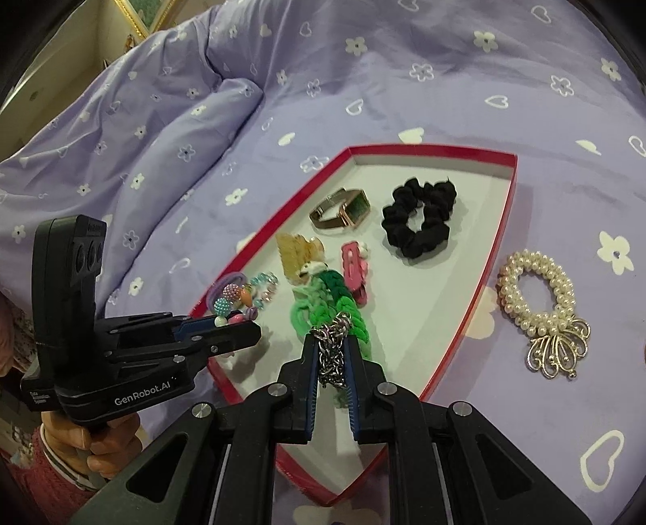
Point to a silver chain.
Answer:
[332, 351]

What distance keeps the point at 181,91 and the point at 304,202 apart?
2.464 feet

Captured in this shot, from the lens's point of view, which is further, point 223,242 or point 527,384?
point 223,242

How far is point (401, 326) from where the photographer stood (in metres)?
0.149

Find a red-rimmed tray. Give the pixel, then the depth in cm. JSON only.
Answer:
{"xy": [464, 229], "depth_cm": 17.0}

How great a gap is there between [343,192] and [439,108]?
0.203m

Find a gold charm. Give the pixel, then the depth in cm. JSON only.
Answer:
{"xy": [541, 307], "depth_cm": 10.9}

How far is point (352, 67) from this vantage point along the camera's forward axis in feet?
1.115

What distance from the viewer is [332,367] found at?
0.403 ft

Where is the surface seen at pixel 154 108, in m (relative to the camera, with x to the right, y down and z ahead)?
(-0.532, -0.518, 0.486)

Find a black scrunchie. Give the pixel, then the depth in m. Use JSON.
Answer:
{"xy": [418, 222], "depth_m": 0.192}

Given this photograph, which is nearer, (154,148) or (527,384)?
(527,384)

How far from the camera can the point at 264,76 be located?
1.613 feet

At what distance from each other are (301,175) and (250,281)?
17.0 cm

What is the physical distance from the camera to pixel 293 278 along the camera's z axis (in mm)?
213

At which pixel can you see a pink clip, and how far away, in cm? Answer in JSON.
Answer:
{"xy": [355, 263], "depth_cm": 18.4}

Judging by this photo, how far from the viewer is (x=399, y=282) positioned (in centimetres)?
17.0

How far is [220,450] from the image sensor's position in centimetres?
6.1

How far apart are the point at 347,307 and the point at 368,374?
2.24 inches

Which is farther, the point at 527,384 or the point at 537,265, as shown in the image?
the point at 537,265

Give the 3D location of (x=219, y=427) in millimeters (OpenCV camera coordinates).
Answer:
(-35, 48, 64)

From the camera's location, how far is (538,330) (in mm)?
101

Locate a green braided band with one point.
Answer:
(323, 307)
